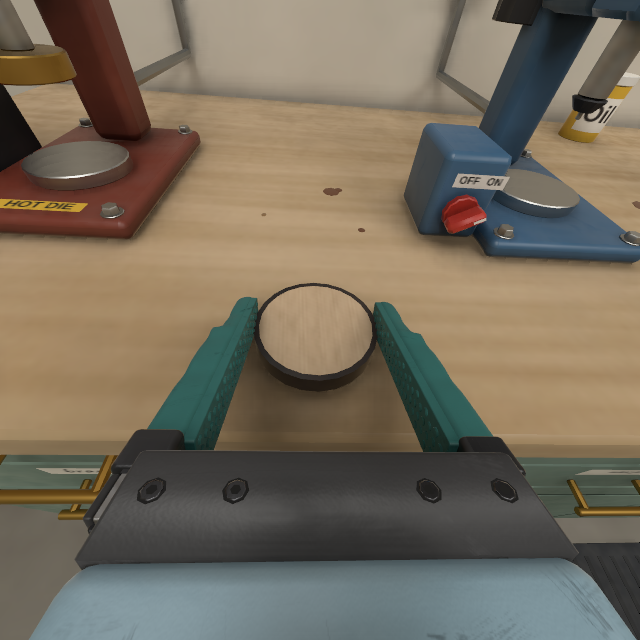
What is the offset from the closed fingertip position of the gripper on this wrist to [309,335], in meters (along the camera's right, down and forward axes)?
(-0.003, 0.013, -0.015)

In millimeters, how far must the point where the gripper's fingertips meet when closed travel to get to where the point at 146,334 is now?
110

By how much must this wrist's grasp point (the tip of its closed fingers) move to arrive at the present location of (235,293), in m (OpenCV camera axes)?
(-0.060, -0.015, 0.039)

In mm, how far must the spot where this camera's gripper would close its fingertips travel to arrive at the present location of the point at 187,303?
97

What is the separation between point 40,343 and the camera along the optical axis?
0.556ft

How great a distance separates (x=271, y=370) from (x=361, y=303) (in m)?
0.068

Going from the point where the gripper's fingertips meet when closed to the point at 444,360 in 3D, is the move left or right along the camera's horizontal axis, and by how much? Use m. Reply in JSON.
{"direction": "right", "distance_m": 0.083}

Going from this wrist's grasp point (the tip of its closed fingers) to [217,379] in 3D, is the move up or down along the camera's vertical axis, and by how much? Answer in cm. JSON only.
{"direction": "down", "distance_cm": 2.5}

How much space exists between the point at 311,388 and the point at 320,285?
0.224ft

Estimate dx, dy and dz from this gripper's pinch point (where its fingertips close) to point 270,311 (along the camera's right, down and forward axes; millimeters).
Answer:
(-26, 0, -6)

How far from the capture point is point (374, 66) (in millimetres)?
520

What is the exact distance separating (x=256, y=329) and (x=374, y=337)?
6.5 centimetres

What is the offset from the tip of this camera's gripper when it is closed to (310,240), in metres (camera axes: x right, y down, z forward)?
(-0.006, -0.068, 0.088)

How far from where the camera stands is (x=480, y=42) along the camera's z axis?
1.630ft

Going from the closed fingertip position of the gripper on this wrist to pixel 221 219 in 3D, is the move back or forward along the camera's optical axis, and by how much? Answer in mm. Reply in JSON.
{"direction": "forward", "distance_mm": 101}

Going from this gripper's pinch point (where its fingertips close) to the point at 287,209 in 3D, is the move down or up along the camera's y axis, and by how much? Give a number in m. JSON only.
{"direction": "up", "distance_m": 0.110}

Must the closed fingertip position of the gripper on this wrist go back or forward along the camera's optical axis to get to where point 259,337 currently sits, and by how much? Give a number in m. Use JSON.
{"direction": "back", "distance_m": 0.018}

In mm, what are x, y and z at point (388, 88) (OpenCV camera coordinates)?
(134, -452, 545)

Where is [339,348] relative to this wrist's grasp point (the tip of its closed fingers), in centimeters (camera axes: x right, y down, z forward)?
(1.3, 2.0, -1.9)

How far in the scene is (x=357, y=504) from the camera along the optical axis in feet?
0.167
